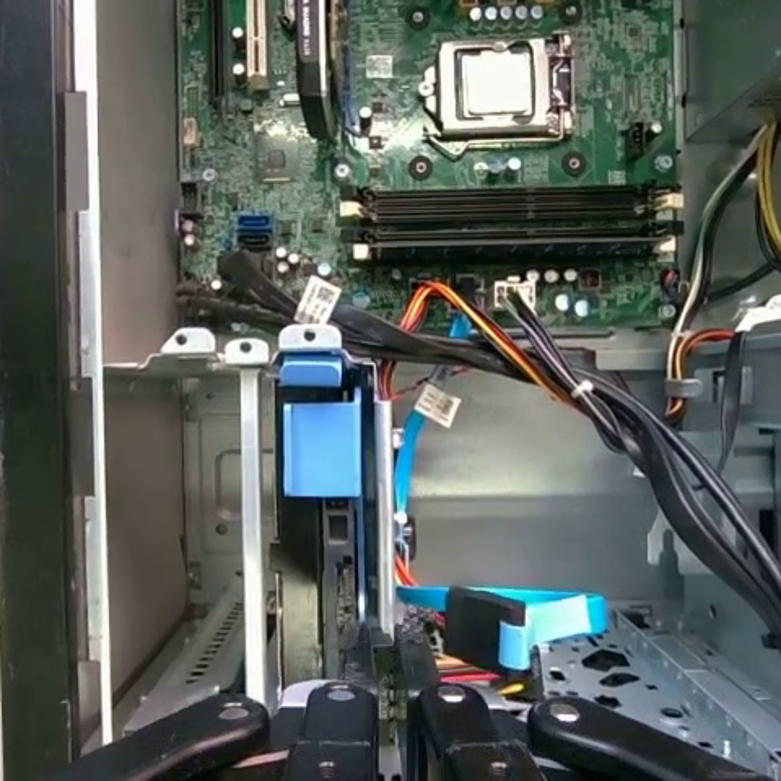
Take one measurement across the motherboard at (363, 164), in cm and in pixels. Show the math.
True size ≈ 24.5 cm
Endpoints: (181, 164), (677, 164)
Size in the image = 677 − 181 = 496 px
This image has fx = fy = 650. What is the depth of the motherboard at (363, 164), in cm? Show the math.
Distance from the camera = focal length × true size ÷ size in the image = 650 × 24.5 ÷ 496 = 32.1 cm
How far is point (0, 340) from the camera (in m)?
0.165
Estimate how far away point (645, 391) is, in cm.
32.5
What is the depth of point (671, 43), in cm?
31.4
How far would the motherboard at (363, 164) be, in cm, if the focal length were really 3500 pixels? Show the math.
Distance from the camera = focal length × true size ÷ size in the image = 3500 × 24.5 ÷ 496 = 172.9 cm
